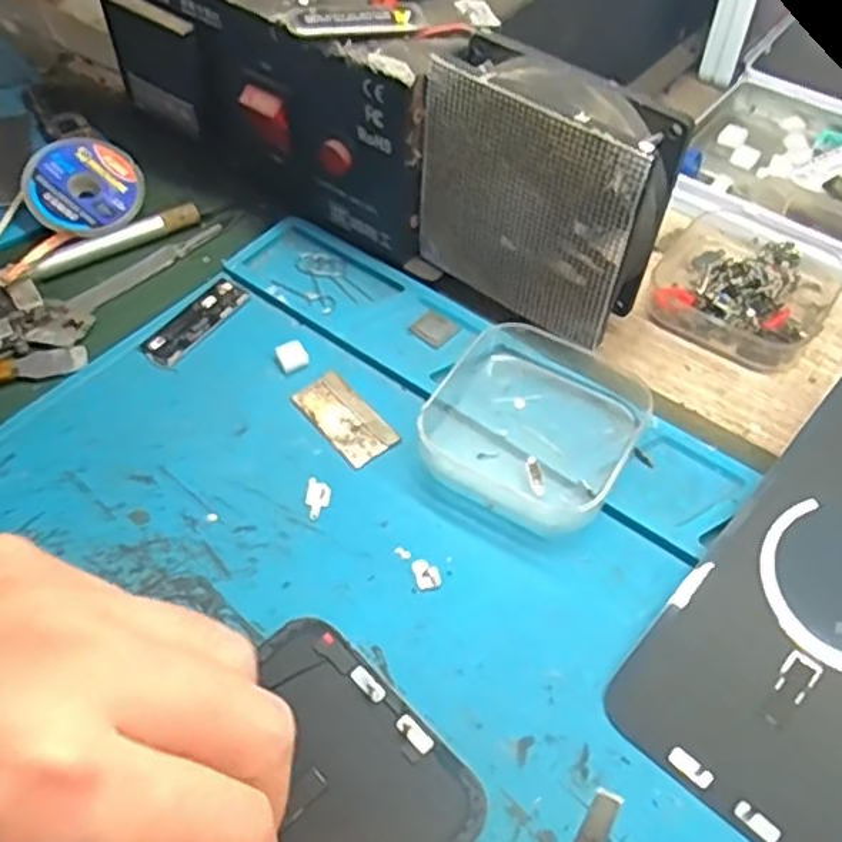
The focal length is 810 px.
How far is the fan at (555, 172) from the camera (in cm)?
27.6
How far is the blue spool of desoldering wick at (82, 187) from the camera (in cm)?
33.5
